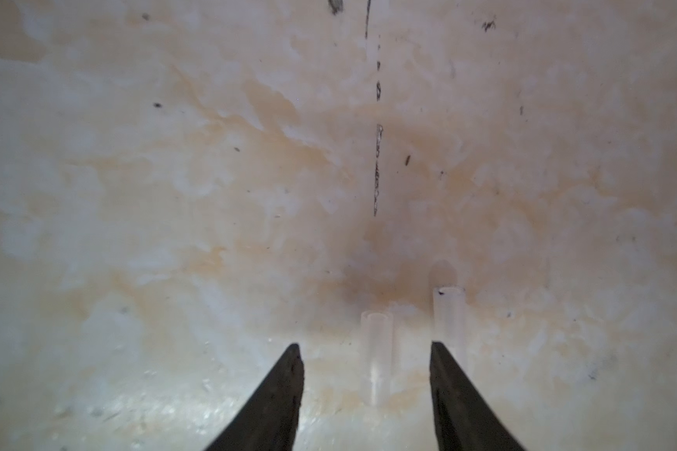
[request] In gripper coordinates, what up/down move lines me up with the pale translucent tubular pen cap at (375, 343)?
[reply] 2.5 cm down
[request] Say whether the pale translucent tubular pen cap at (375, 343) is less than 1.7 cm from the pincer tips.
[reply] no
